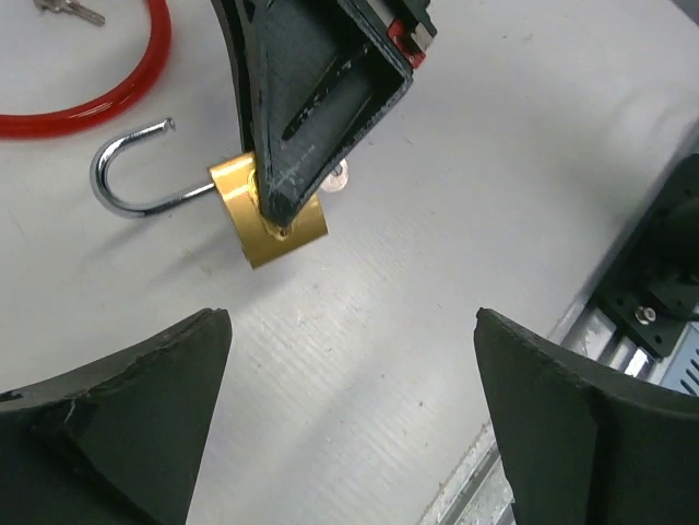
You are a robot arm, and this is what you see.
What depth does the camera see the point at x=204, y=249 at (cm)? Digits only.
25.5
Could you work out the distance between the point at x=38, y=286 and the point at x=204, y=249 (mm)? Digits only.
87
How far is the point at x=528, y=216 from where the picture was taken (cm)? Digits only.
32.4
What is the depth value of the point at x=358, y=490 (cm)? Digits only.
23.9
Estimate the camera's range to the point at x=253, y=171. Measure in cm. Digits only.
17.7
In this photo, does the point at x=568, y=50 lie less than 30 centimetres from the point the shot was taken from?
No
